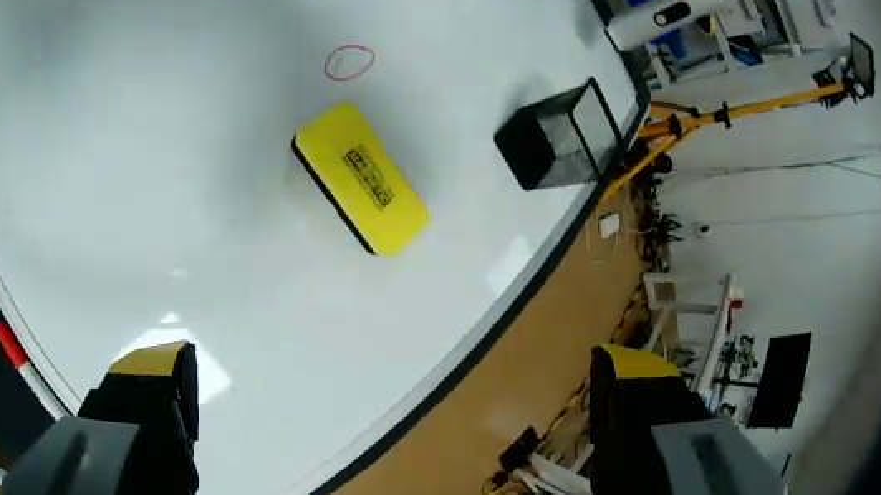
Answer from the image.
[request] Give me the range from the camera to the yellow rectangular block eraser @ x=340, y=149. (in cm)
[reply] 23.3 cm
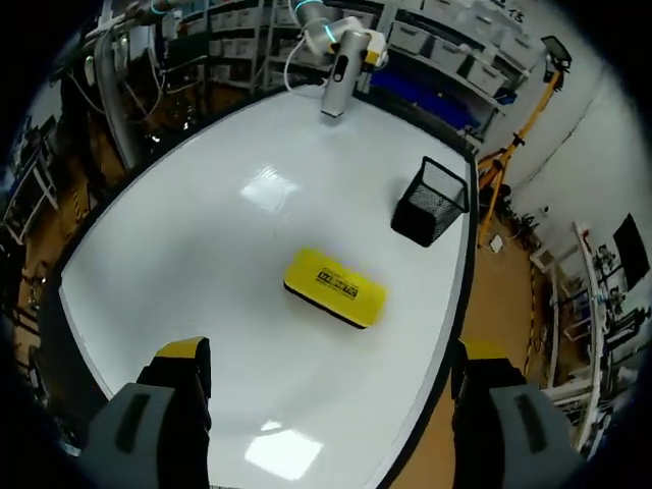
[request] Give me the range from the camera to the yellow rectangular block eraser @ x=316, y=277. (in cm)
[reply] 22.5 cm
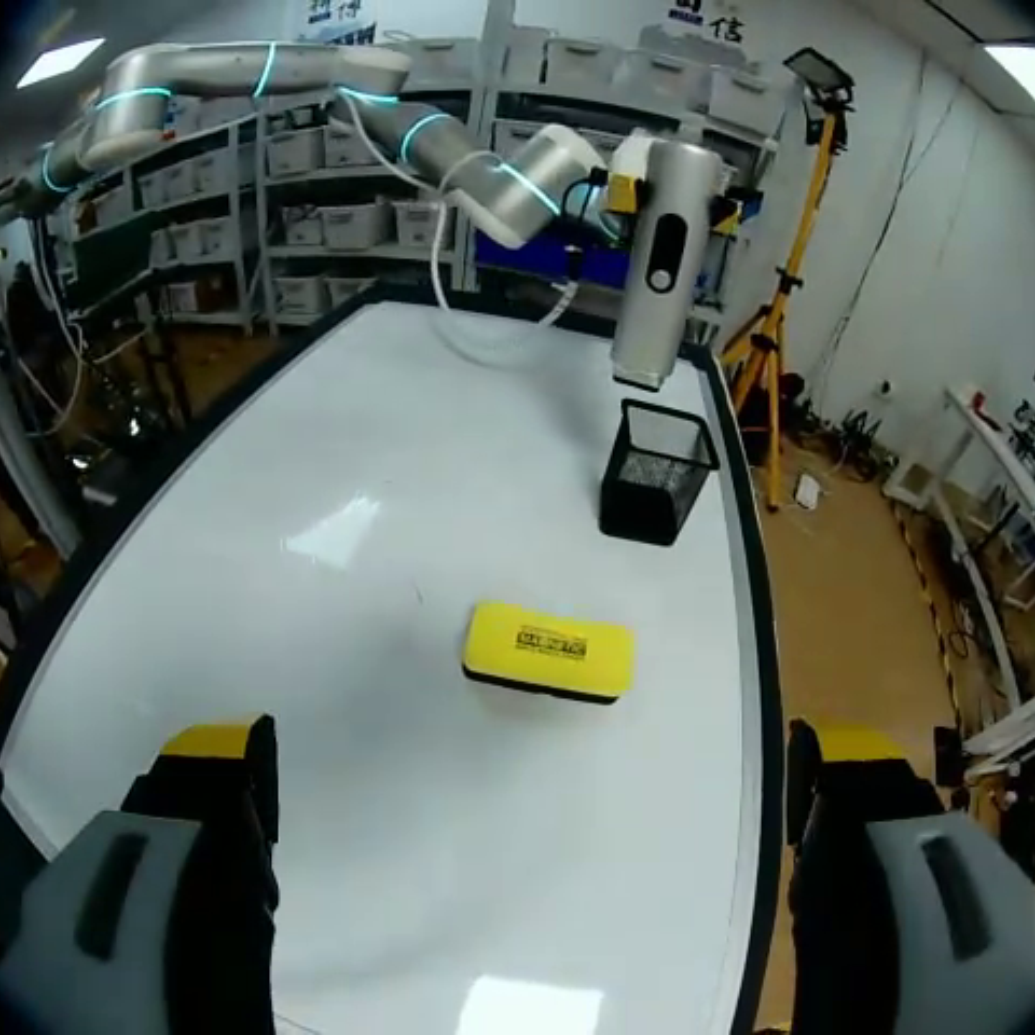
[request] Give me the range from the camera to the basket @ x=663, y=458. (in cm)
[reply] 32.3 cm
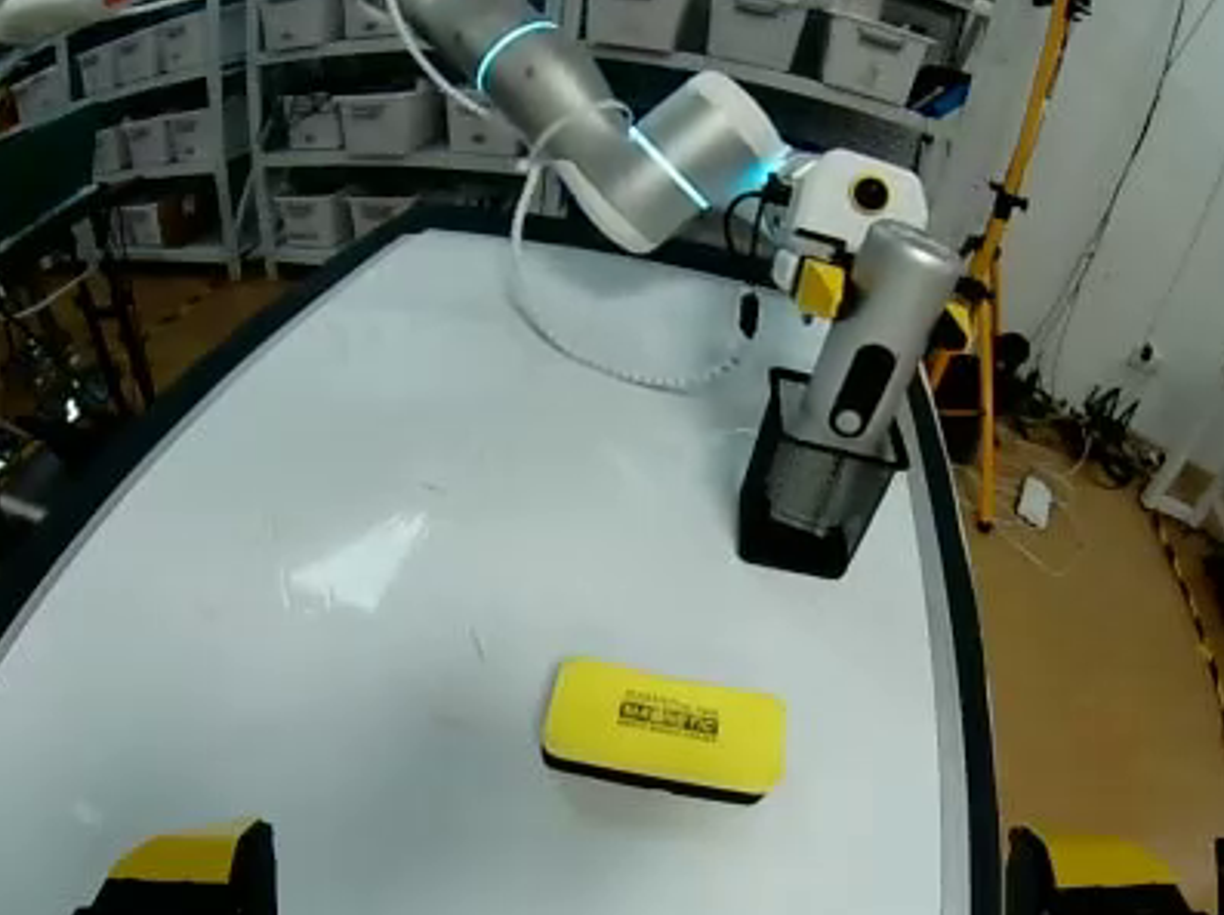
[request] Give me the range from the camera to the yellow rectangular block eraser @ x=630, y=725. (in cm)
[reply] 28.6 cm
